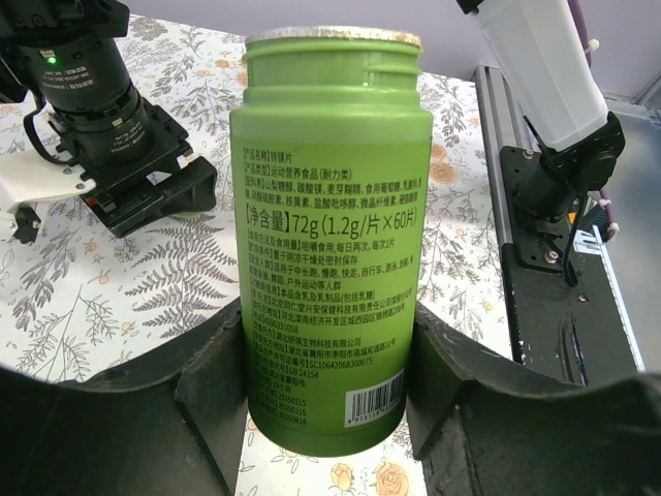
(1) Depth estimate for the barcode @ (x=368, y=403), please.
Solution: ~10.3 cm
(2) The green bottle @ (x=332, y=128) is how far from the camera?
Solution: ~7.8 cm
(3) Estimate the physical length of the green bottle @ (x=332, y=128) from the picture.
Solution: ~10.1 cm
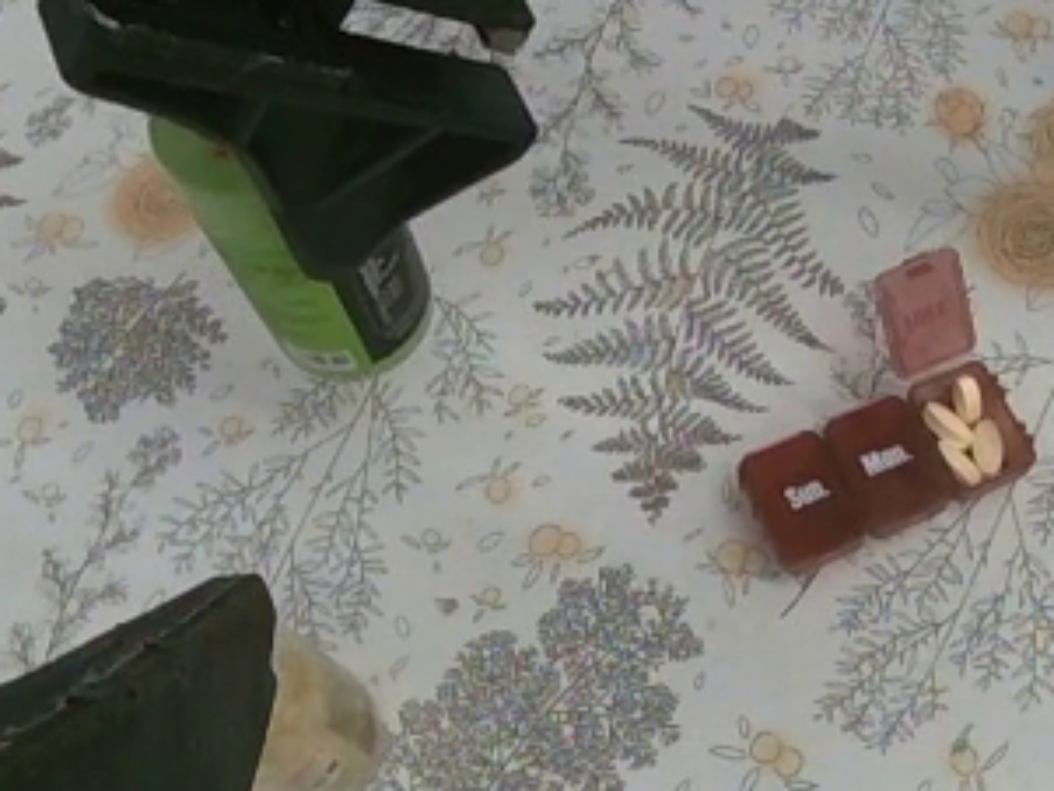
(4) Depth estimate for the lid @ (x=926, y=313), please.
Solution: ~41.6 cm
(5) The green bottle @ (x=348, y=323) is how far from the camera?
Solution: ~38.0 cm
